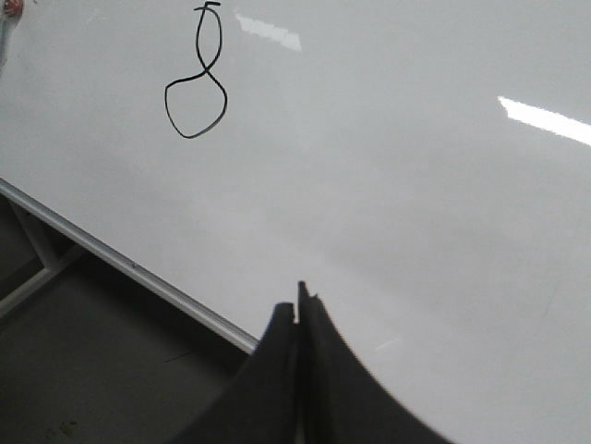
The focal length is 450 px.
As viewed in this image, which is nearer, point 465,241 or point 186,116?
point 465,241

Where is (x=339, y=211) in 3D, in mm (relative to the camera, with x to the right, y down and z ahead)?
(39, 0, 379)

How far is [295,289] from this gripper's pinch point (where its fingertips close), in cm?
29.8

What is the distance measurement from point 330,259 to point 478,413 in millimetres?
164

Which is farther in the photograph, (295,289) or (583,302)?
(295,289)

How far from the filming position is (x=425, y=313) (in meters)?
0.359

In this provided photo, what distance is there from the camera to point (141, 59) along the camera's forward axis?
1.480 feet

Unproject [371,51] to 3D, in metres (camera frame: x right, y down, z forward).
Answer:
(0.061, -0.122, 0.350)

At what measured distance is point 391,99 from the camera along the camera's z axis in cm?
34.6

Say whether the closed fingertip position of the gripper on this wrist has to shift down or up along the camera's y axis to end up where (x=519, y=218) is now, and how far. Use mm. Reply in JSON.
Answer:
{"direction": "up", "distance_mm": 27}

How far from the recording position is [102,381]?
111.6 centimetres

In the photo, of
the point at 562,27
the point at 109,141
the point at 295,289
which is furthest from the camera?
the point at 109,141

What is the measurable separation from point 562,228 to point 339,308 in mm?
181

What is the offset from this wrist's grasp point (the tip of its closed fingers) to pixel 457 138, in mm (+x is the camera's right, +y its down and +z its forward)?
(116, -84, 212)

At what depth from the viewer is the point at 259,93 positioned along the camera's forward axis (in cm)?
40.2

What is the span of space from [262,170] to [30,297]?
110.0 cm

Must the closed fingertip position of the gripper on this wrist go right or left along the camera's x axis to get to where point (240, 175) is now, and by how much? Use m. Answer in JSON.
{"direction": "left", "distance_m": 0.051}

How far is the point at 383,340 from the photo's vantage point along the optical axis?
0.381 meters

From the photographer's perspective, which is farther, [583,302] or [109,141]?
[109,141]

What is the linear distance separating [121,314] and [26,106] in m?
0.798

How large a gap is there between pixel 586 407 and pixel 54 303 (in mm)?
1243

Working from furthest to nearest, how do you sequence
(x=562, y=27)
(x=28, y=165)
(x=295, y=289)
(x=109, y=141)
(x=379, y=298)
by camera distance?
(x=28, y=165) → (x=109, y=141) → (x=295, y=289) → (x=379, y=298) → (x=562, y=27)

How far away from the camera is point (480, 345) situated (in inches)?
13.55

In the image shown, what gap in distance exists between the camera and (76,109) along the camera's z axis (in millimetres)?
499

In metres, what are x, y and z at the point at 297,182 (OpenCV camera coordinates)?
(0.005, -0.025, 0.394)

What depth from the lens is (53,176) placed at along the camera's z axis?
53.2cm

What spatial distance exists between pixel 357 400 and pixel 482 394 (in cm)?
33.0
